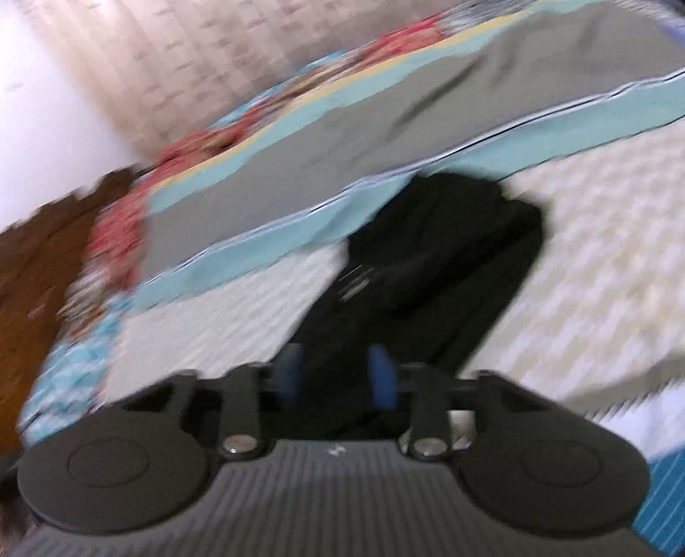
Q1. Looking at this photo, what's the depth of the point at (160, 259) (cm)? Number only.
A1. 63.8

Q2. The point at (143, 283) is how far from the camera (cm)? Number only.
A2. 65.6

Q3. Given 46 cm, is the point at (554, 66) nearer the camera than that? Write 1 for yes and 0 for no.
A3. 1

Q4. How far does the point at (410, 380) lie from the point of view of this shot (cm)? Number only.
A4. 8.8

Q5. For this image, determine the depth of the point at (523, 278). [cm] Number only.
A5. 18.1

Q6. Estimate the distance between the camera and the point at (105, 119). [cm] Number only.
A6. 113.1

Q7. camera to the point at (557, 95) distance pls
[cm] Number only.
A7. 25.6

